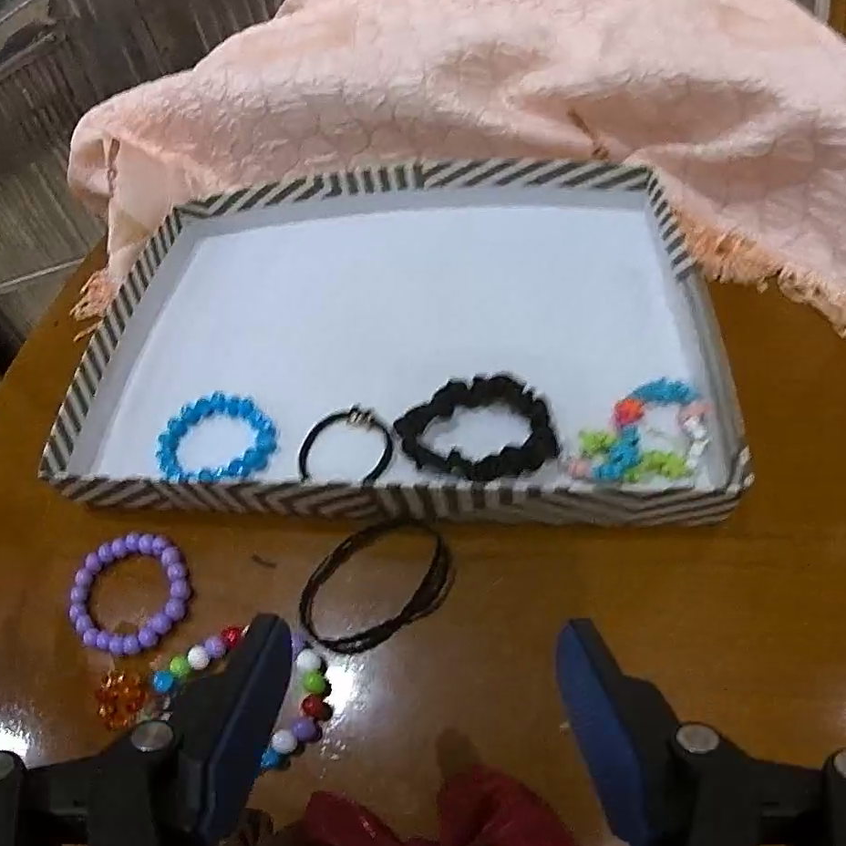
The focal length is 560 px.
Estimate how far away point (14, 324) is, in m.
1.056
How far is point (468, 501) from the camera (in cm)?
21.3
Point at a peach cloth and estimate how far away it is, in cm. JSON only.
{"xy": [805, 166], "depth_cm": 23.5}
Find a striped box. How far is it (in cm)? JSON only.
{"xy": [562, 503], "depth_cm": 20.7}
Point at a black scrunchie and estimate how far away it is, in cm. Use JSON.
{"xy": [500, 388], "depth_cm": 24.8}
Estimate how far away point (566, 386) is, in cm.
25.9
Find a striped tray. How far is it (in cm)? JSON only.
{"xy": [70, 454], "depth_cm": 26.4}
